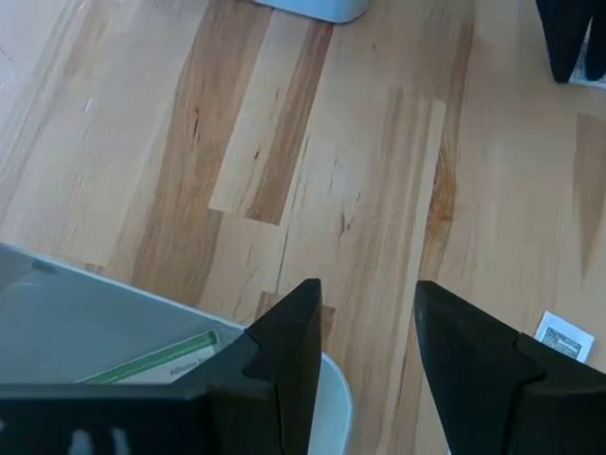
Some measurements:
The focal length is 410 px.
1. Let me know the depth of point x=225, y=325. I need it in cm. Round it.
23 cm
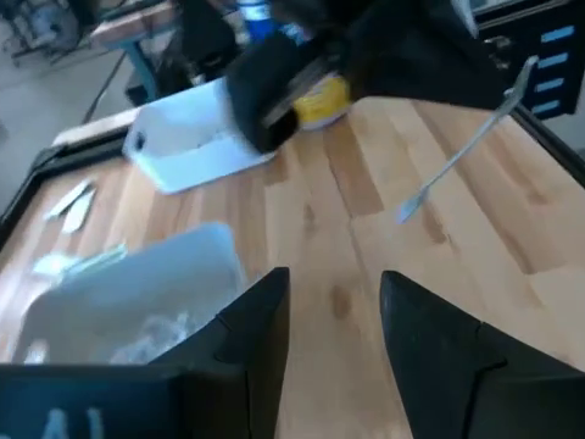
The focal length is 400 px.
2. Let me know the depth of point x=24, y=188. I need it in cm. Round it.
67 cm
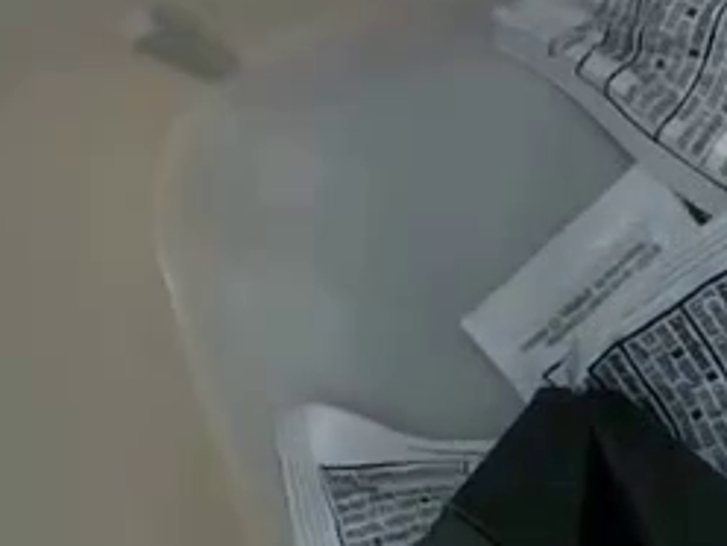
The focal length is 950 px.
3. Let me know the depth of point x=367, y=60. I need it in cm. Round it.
13 cm
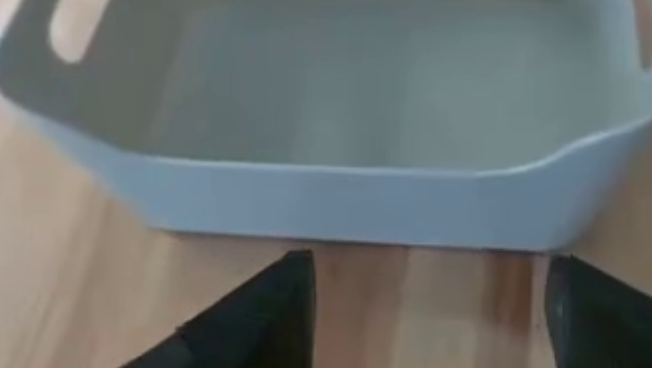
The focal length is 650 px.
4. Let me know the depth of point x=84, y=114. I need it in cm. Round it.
23 cm
